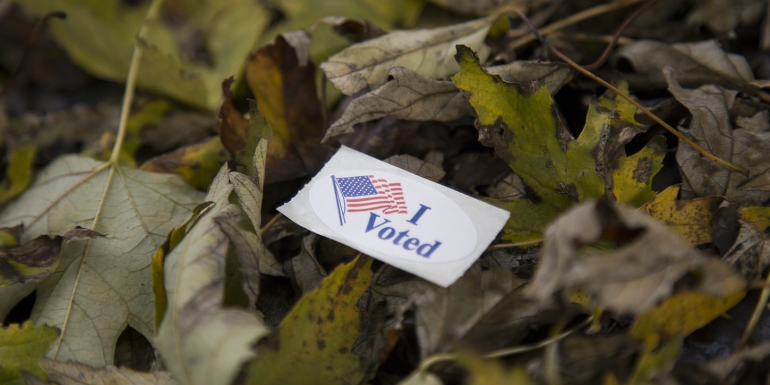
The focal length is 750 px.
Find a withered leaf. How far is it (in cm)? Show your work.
Position in the image: (624, 264)
Opposite edges: (544, 248), (742, 278)
Span in pixels = sqrt((742 - 544)**2 + (278 - 248)**2) = 200 px
True span ~ 4.4 cm
Depth = focal length * true span / span in pixels = 750 * 4.4 / 200 = 16.5 cm
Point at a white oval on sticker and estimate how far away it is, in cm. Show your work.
Position in the image: (393, 215)
Opposite edges: (311, 189), (477, 243)
Span in pixels = sqrt((477 - 311)**2 + (243 - 189)**2) = 175 px
True span ~ 4.7 cm
Depth = focal length * true span / span in pixels = 750 * 4.7 / 175 = 20.1 cm
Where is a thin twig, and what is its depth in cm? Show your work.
Position in the image: (630, 99)
Opposite edges: (510, 7), (747, 173)
Span in pixels = sqrt((747 - 510)**2 + (173 - 7)**2) = 289 px
True span ~ 8.2 cm
Depth = focal length * true span / span in pixels = 750 * 8.2 / 289 = 21.3 cm
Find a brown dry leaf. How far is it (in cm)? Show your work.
Position in the image: (437, 94)
Opposite edges: (328, 129), (570, 69)
Span in pixels = sqrt((570 - 328)**2 + (129 - 69)**2) = 249 px
True span ~ 7.8 cm
Depth = focal length * true span / span in pixels = 750 * 7.8 / 249 = 23.5 cm
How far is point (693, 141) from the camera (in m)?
0.219
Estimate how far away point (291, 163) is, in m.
0.243
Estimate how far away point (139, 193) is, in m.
0.240
